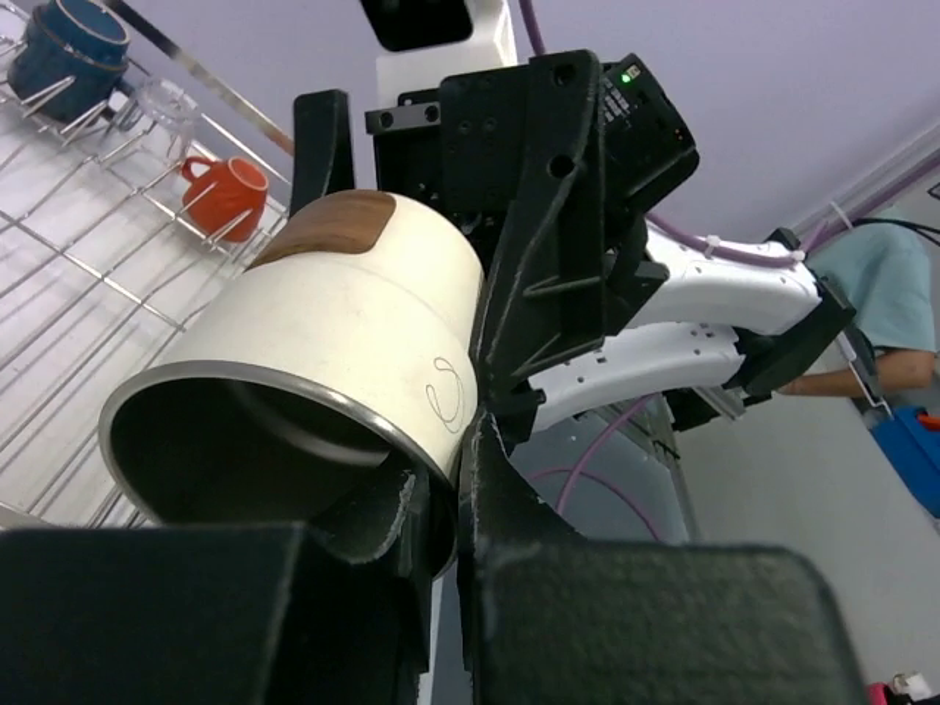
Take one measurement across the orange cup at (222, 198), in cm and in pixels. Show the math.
True span ≈ 7.5 cm
Edge pixels: (183, 197), (265, 200)
Span in pixels = √((265 - 183)² + (200 - 197)²) = 82 px
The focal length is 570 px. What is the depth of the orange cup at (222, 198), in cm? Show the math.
Depth = focal length × true span / span in pixels = 570 × 7.5 / 82 = 52.1 cm
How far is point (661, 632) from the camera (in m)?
0.033
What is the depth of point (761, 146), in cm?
64.9
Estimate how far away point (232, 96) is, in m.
0.509
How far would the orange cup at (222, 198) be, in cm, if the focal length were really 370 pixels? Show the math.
Depth = focal length × true span / span in pixels = 370 × 7.5 / 82 = 33.8 cm
